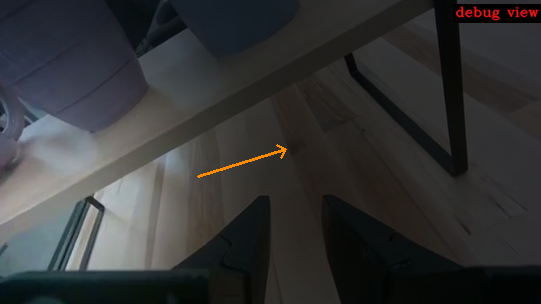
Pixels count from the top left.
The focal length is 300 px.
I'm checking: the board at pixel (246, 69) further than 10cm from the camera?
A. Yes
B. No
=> A.
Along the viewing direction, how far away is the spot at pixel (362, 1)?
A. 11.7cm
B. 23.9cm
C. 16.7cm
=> C.
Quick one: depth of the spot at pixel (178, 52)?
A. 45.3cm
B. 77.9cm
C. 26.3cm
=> C.
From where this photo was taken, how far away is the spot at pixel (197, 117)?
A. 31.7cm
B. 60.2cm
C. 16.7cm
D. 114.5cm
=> C.
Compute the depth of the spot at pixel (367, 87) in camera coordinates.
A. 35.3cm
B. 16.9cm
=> A.
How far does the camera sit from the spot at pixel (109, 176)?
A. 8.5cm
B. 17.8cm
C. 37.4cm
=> B.
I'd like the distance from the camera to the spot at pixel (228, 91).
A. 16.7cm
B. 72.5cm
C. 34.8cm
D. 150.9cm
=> A.
